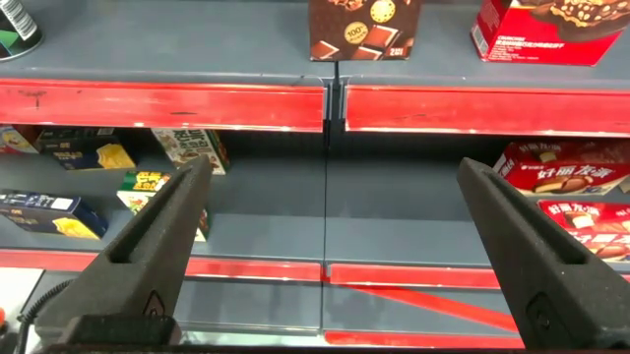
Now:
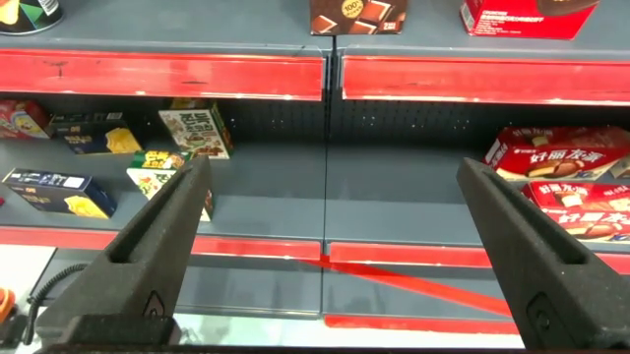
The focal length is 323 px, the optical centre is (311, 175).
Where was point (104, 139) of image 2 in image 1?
[95, 155]
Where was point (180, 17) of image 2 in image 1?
[169, 40]
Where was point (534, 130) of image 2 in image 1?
[541, 145]
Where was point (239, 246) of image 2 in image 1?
[234, 267]
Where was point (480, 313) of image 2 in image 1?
[484, 329]
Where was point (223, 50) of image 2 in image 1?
[216, 79]
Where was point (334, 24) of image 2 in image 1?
[336, 49]
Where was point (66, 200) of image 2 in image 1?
[54, 221]
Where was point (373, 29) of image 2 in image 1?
[379, 54]
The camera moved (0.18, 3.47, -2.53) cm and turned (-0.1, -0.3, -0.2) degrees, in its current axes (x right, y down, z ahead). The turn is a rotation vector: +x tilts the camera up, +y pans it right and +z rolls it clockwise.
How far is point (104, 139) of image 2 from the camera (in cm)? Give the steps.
Same point in image 1: (95, 155)
Lens distortion: small
With the camera's turn undone = (95, 155) rotated by (0.1, 0.3, 0.2) degrees = (97, 154)
Shift in y = 154 − 139 = 15 px
Pixels from centre = 154 − 175 = -21 px
Depth = (focal length × move down − pixels from centre × move ahead) ÷ shift = (323 × 3.47 − (-21) × (-2.53)) ÷ 15 = (1120.81 − 53.13) ÷ 15 = 1067.68 ÷ 15 = 71.2 cm
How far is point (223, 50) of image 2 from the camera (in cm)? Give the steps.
Same point in image 1: (216, 79)
Lens distortion: small
With the camera's turn undone = (216, 79) rotated by (0.1, 0.3, 0.2) degrees = (218, 78)
Shift in y = 78 − 50 = 28 px
Pixels from centre = 78 − 175 = -97 px
Depth = (focal length × move down − pixels from centre × move ahead) ÷ shift = (323 × 3.47 − (-97) × (-2.53)) ÷ 28 = (1120.81 − 245.41) ÷ 28 = 875.4 ÷ 28 = 31.3 cm
